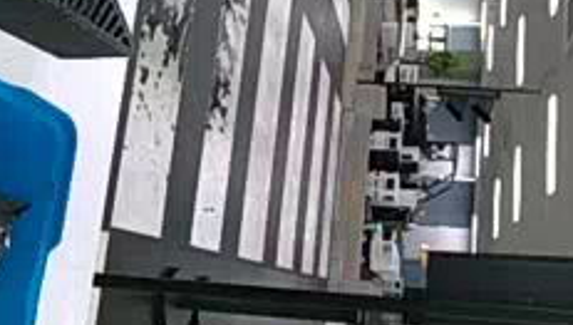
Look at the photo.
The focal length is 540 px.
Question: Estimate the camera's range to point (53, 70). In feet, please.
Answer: 2 feet

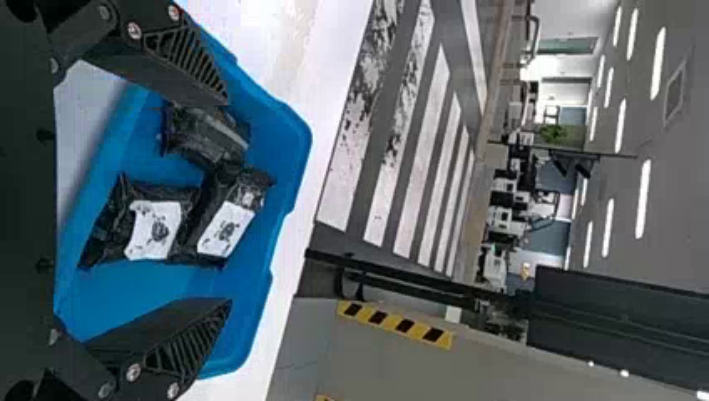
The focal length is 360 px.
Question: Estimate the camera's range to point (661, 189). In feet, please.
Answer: 16 feet

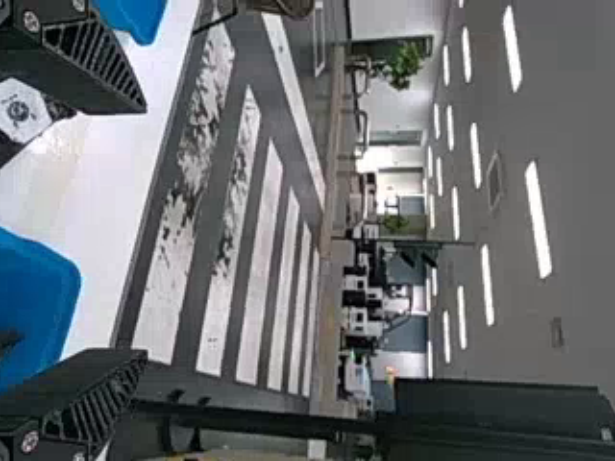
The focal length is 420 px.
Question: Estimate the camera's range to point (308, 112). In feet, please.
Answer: 20 feet

